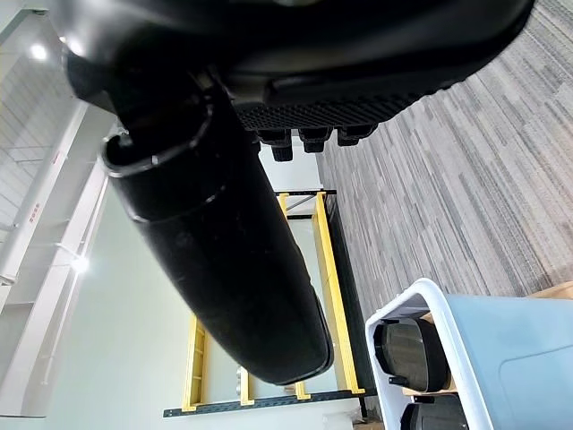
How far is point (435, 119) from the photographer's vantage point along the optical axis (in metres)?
1.130

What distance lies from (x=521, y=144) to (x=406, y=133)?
0.627 metres

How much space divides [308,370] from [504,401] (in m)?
0.432

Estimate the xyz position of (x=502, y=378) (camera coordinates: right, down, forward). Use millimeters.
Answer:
(298, 213, 366)

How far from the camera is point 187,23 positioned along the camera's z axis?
0.139ft

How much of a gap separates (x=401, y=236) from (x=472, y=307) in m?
1.081

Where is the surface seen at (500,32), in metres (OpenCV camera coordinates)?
(0.036, -0.032, 0.045)

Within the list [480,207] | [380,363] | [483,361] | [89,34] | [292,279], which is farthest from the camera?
[480,207]

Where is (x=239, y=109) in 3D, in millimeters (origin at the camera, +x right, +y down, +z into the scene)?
(-11, -27, 63)

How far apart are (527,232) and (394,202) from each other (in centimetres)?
76.2

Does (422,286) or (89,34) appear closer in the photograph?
(89,34)

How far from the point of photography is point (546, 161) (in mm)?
697

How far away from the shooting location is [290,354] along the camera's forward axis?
75mm

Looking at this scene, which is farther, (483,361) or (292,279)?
(483,361)

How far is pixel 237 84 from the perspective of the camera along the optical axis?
5.3 centimetres

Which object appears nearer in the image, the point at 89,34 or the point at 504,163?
the point at 89,34

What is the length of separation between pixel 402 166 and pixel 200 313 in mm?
1509

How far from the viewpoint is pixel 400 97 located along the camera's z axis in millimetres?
60

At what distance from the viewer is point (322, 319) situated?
0.277 ft

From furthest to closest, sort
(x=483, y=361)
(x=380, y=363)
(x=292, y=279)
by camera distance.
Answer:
(x=380, y=363) → (x=483, y=361) → (x=292, y=279)

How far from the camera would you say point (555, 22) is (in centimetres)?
64.1

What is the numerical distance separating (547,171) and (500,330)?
548 mm

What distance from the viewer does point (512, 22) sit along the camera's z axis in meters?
0.044
